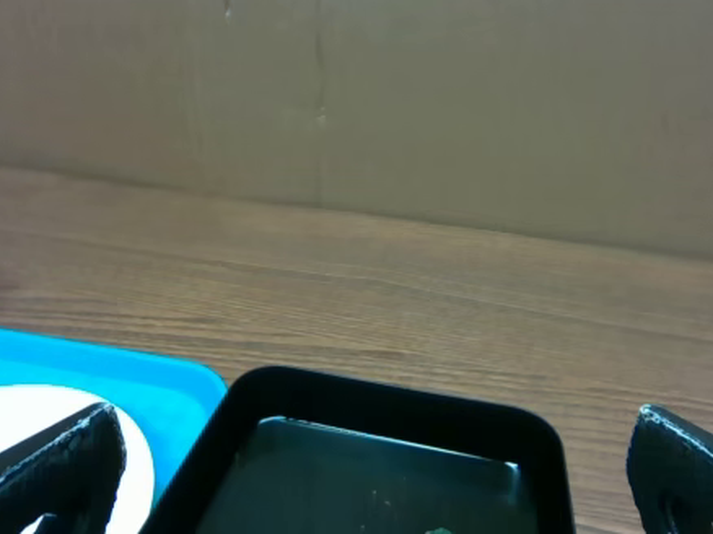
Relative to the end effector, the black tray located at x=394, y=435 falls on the right.
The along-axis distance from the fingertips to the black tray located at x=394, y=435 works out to 0.17 meters.
